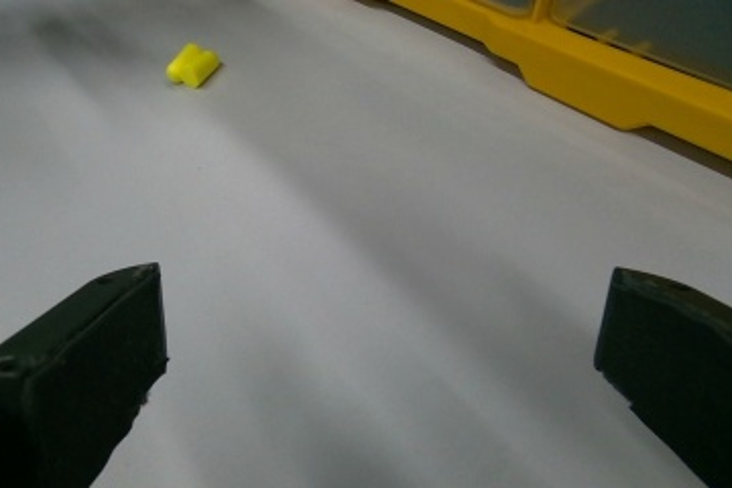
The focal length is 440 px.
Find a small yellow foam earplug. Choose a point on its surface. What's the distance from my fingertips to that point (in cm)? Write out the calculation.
Where the fingertips would meet: pixel (369, 269), depth ≈ 11.2 cm
Small yellow foam earplug: pixel (196, 64), depth ≈ 24.3 cm
Forward = object depth - fingertip depth = 24.3 - 11.2 = 13.1 cm
Right of the fingertips ≈ -8.5 cm
Down from the fingertips ≈ -10.6 cm
Total distance = √(forward² + right² + down²) = √(13.1² + (-8.5)² + (-10.6)²) = 18.9 cm
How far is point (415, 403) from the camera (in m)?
0.132
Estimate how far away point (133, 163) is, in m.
0.213
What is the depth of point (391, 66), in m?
0.235
